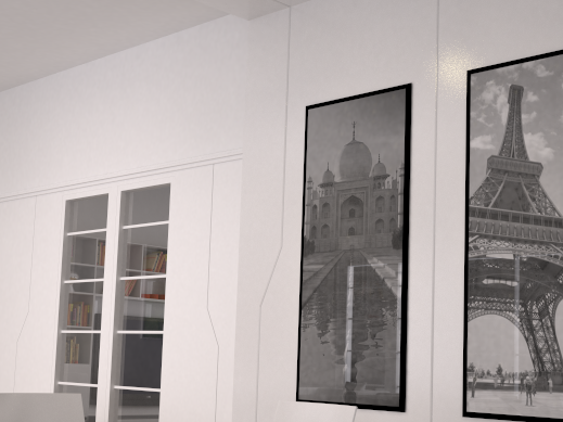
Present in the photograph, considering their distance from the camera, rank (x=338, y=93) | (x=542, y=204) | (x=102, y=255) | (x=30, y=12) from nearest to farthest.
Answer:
(x=542, y=204)
(x=338, y=93)
(x=30, y=12)
(x=102, y=255)

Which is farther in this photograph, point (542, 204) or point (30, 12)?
point (30, 12)

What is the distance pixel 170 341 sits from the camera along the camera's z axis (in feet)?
22.0

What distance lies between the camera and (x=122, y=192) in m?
7.37

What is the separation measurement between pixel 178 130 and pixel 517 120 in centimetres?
290

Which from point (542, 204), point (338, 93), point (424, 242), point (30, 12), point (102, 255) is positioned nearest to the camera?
point (542, 204)

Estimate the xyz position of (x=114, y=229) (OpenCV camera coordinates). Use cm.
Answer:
(-128, 14, 735)

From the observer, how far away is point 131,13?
6774 mm

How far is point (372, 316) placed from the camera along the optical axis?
17.2 feet

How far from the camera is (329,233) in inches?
219

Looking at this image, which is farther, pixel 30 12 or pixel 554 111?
pixel 30 12

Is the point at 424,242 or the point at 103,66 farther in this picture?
the point at 103,66

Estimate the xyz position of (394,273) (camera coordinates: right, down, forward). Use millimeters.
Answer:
(608, 340, 5187)

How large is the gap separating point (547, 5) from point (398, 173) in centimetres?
115

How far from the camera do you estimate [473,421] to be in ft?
15.5

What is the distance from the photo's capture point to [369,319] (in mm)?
5265

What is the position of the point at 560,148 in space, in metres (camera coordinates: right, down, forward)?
(1.32, -0.30, 4.60)

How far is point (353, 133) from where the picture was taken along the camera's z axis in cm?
554

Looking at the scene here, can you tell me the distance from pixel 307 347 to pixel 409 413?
2.62ft

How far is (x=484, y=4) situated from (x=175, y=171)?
2724 millimetres

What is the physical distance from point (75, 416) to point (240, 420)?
1.55 m

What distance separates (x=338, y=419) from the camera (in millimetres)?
4241

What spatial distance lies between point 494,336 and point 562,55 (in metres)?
1.39
